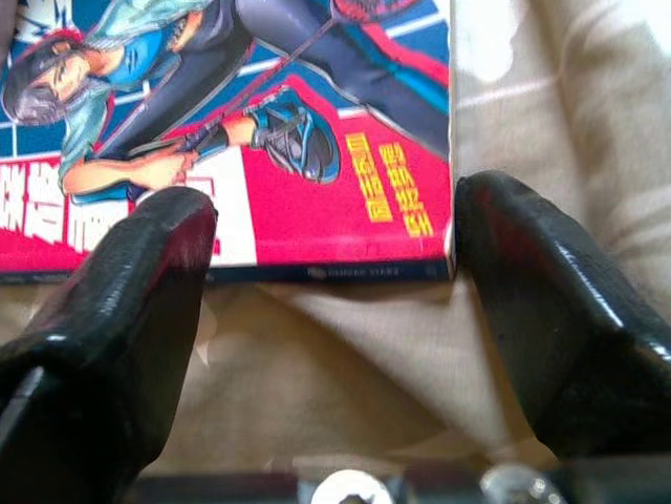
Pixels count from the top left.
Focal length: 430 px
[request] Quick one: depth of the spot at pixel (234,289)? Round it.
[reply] 11 centimeters
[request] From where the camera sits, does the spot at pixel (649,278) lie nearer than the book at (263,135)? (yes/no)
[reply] Yes
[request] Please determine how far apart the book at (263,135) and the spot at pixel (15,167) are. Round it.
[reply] 11 centimeters
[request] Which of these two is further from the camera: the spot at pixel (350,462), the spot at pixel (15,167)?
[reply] The spot at pixel (15,167)
